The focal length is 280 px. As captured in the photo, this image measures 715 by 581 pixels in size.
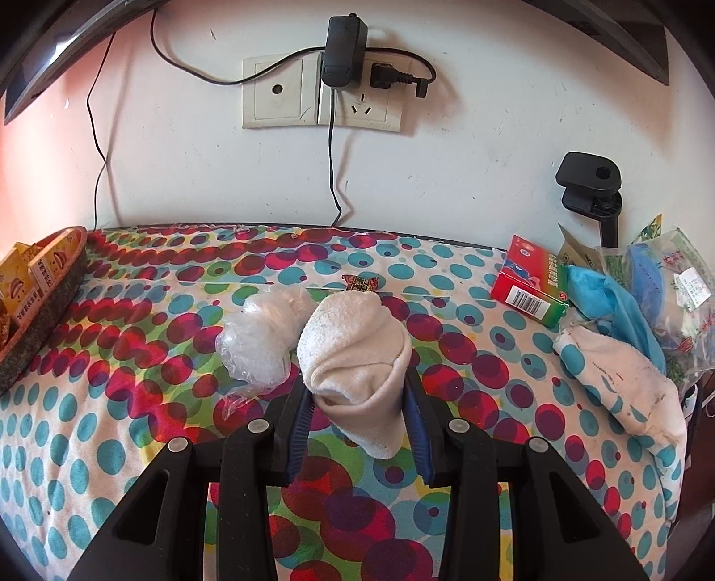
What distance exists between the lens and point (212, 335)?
17.3 centimetres

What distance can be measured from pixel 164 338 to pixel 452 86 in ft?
1.127

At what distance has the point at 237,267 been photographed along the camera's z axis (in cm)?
23.5

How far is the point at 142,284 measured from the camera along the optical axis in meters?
0.205

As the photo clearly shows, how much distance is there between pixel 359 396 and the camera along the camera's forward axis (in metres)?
0.091

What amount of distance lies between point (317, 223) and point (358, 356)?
250 mm

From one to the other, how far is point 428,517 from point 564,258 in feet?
1.194

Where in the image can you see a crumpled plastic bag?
[259,349]

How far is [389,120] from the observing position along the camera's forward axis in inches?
8.99

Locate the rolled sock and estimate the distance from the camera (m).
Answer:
[358, 353], 0.096 m

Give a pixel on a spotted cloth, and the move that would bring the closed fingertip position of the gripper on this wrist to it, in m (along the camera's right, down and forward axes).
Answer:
(447, 358), offset (0.058, 0.005, 0.048)

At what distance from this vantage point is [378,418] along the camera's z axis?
3.82 inches

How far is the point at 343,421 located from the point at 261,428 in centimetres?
3.4

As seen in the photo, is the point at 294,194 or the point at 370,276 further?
the point at 294,194

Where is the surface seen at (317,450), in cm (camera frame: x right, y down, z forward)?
(-2.3, 8.0, 12.5)

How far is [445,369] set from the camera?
17.0 centimetres

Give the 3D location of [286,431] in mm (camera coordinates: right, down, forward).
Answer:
(-22, 40, 72)

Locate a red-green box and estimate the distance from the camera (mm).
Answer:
[532, 286], 201 mm

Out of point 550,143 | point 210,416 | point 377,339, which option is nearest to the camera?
point 377,339

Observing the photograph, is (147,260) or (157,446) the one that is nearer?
(157,446)

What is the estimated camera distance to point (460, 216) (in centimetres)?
29.9
